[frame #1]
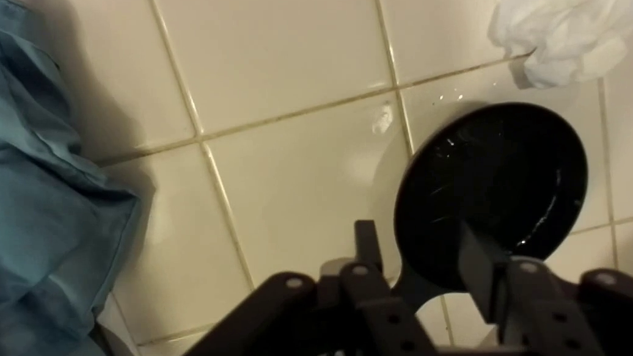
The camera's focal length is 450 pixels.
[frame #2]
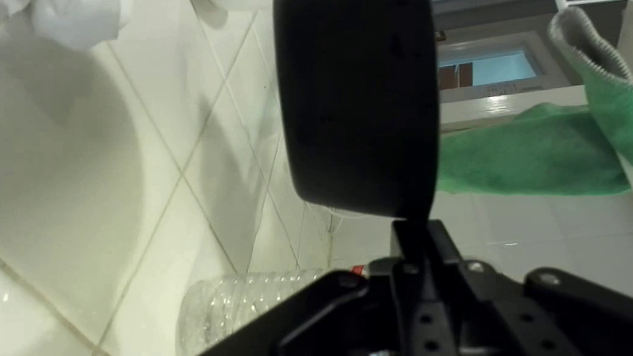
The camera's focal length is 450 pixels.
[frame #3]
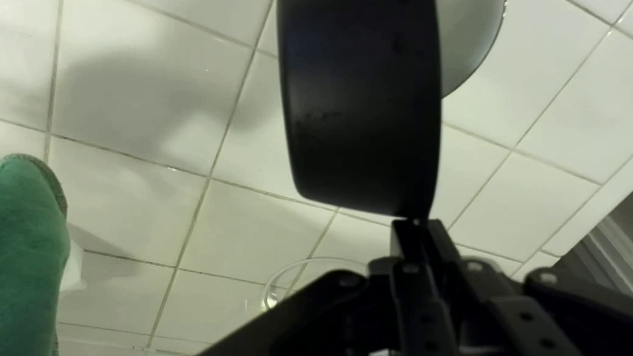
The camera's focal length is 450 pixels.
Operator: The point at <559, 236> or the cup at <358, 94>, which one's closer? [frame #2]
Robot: cup at <358, 94>
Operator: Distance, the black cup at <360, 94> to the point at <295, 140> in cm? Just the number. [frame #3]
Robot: 2.3
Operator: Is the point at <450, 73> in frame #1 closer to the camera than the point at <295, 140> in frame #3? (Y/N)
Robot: N
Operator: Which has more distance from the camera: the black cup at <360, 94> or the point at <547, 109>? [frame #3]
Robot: point at <547, 109>
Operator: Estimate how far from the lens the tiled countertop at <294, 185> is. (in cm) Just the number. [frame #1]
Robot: 26.6
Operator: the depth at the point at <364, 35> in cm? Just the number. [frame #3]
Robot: 11.8
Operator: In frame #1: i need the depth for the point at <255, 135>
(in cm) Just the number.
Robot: 25.8
